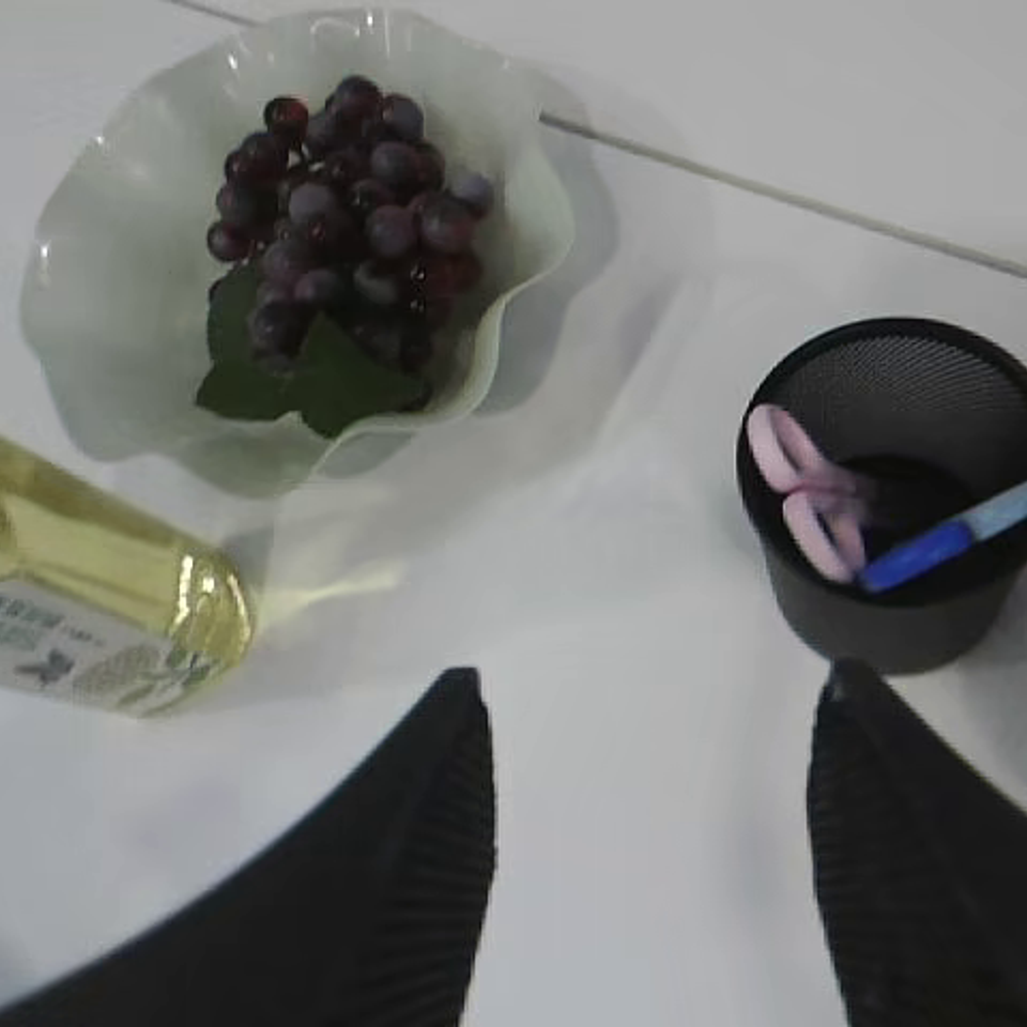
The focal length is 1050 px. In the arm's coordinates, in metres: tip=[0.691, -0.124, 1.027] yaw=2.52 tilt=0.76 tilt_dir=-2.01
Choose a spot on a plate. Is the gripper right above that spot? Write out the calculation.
Plate: pixel (97, 279)
Where the gripper would land: (760, 769)
Gap right in the picture ≈ -0.259 m
Gap up in the picture ≈ 0.199 m
Picture right, in the arm's axes = (cos(yaw), sin(yaw)) = (cos(2.52), sin(2.52)) = (-0.813, 0.582)
Picture up, in the arm's axes = (-sin(yaw), cos(yaw)) = (-0.582, -0.813)
Move = gap right × picture right + gap up × picture up = -0.259 × (-0.813, 0.582) + 0.199 × (-0.582, -0.813) = (0.095, -0.313) m
Goal = tip + move = (0.691, -0.124) + (0.095, -0.313) = (0.786, -0.437) m
Distance to move = √(0.095² + (-0.313)²) = 0.327 m
Lined up (within 0.02 m)? 0.327 ≥ 0.02, so no
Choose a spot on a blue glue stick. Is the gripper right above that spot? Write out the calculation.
Blue glue stick: pixel (957, 531)
Where the gripper would land: (760, 769)
Gap right in the picture ≈ 0.055 m
Gap up in the picture ≈ 0.050 m
Picture right, in the arm's axes = (cos(yaw), sin(yaw)) = (cos(2.52), sin(2.52)) = (-0.813, 0.582)
Picture up, in the arm's axes = (-sin(yaw), cos(yaw)) = (-0.582, -0.813)
Move = gap right × picture right + gap up × picture up = 0.055 × (-0.813, 0.582) + 0.050 × (-0.582, -0.813) = (-0.074, -0.009) m
Goal = tip + move = (0.691, -0.124) + (-0.074, -0.009) = (0.617, -0.133) m
Distance to move = √((-0.074)² + (-0.009)²) = 0.075 m
Lined up (within 0.02 m)? 0.075 ≥ 0.02, so no
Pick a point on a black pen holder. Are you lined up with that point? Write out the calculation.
Black pen holder: pixel (906, 495)
Where the gripper would land: (760, 769)
Gap right in the picture ≈ 0.055 m
Gap up in the picture ≈ 0.090 m
Picture right, in the arm's axes = (cos(yaw), sin(yaw)) = (cos(2.52), sin(2.52)) = (-0.813, 0.582)
Picture up, in the arm's axes = (-sin(yaw), cos(yaw)) = (-0.582, -0.813)
Move = gap right × picture right + gap up × picture up = 0.055 × (-0.813, 0.582) + 0.090 × (-0.582, -0.813) = (-0.097, -0.041) m
Goal = tip + move = (0.691, -0.124) + (-0.097, -0.041) = (0.594, -0.165) m
Distance to move = √((-0.097)² + (-0.041)²) = 0.105 m
Lined up (within 0.02 m)? 0.105 ≥ 0.02, so no
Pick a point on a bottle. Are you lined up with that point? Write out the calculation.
Bottle: pixel (97, 608)
Where the gripper would land: (760, 769)
Gap right in the picture ≈ -0.191 m
Gap up in the picture ≈ 0.049 m
Picture right, in the arm's axes = (cos(yaw), sin(yaw)) = (cos(2.52), sin(2.52)) = (-0.813, 0.582)
Picture up, in the arm's axes = (-sin(yaw), cos(yaw)) = (-0.582, -0.813)
Move = gap right × picture right + gap up × picture up = -0.191 × (-0.813, 0.582) + 0.049 × (-0.582, -0.813) = (0.127, -0.151) m
Goal = tip + move = (0.691, -0.124) + (0.127, -0.151) = (0.818, -0.275) m
Distance to move = √(0.127² + (-0.151)²) = 0.197 m
Lined up (within 0.02 m)? 0.197 ≥ 0.02, so no
